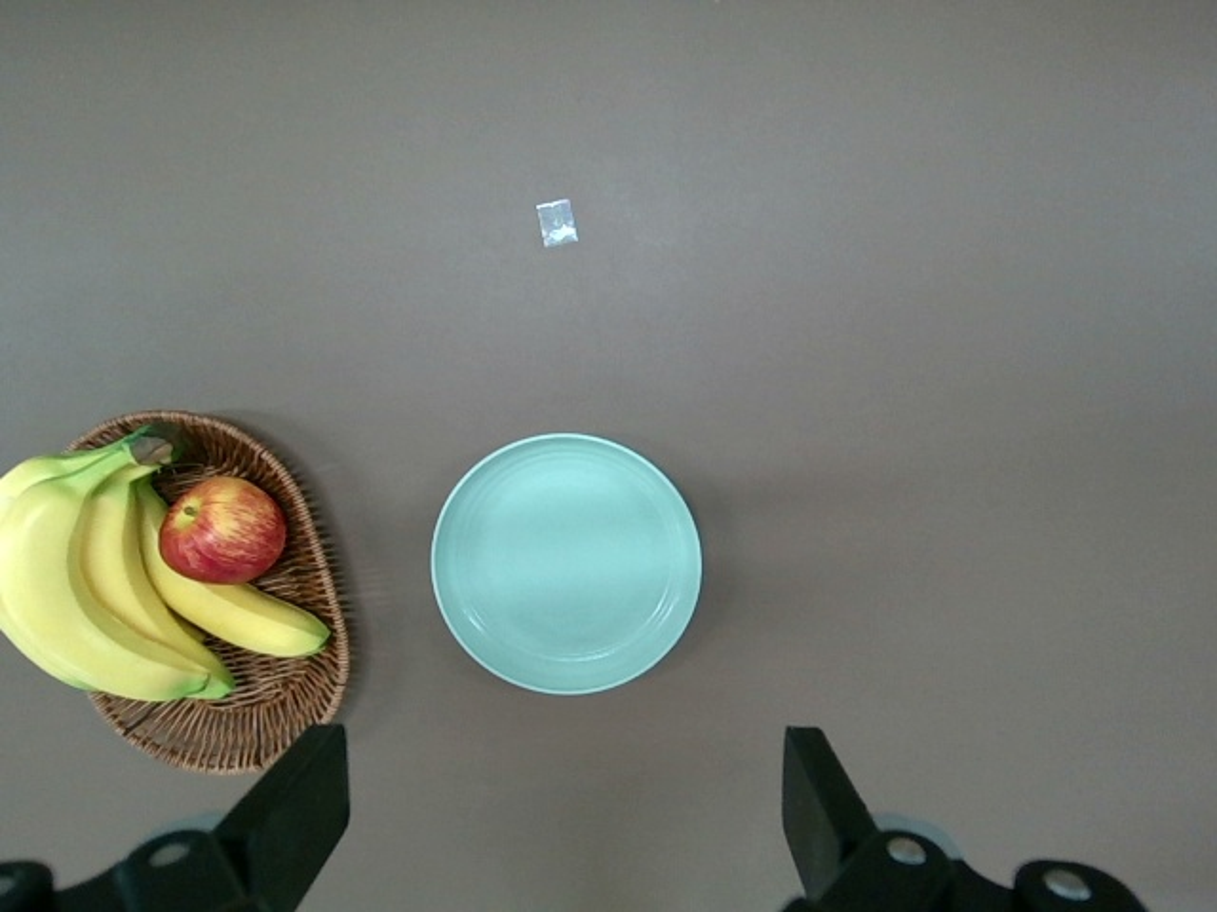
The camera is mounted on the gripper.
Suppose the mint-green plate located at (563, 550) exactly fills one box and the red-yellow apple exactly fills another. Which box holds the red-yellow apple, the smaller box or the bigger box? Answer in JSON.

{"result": "the smaller box"}

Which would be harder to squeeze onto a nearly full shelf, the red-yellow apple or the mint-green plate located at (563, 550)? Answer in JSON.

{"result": "the mint-green plate"}

